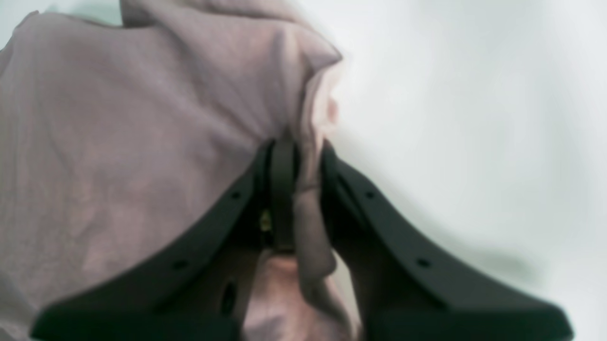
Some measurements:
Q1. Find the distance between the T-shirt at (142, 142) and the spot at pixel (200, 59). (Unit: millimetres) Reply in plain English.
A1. The T-shirt at (142, 142) and the spot at pixel (200, 59) are 56 mm apart.

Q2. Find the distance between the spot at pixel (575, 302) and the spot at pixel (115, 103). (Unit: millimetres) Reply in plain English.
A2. The spot at pixel (575, 302) and the spot at pixel (115, 103) are 214 mm apart.

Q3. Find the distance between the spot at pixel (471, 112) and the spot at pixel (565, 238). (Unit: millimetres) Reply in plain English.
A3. The spot at pixel (471, 112) and the spot at pixel (565, 238) are 52 mm apart.

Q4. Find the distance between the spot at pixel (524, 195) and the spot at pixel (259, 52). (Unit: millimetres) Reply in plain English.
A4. The spot at pixel (524, 195) and the spot at pixel (259, 52) are 119 mm apart.

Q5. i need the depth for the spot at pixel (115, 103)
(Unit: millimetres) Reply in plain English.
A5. Along the camera's viewing axis, the spot at pixel (115, 103) is 139 mm out.

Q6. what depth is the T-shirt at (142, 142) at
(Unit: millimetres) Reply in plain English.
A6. Judging by eye, the T-shirt at (142, 142) is 140 mm from the camera.

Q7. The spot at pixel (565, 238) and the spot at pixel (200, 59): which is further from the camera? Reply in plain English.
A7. Of the spot at pixel (565, 238) and the spot at pixel (200, 59), the camera is farther from the spot at pixel (200, 59).

